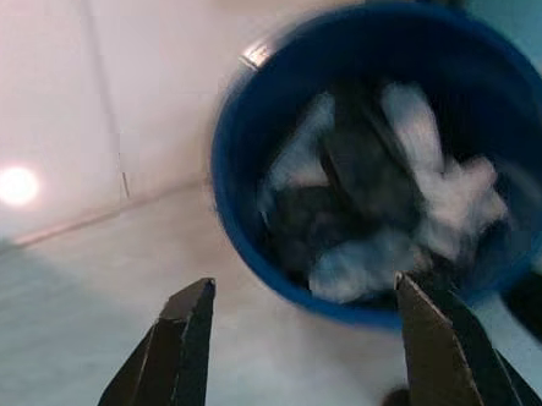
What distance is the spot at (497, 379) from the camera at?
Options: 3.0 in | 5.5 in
3.0 in
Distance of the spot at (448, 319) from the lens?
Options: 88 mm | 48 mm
88 mm
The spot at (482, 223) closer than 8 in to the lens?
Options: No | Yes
No
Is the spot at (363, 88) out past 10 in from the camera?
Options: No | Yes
Yes
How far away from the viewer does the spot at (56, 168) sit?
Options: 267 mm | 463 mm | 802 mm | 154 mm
802 mm
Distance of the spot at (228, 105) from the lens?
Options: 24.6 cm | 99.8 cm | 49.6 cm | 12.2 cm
49.6 cm
